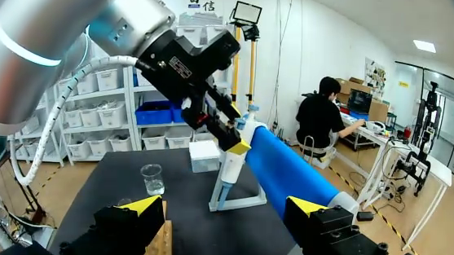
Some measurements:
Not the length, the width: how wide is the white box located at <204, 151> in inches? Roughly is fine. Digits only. 4
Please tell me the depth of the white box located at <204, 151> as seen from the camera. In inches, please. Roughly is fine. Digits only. 25
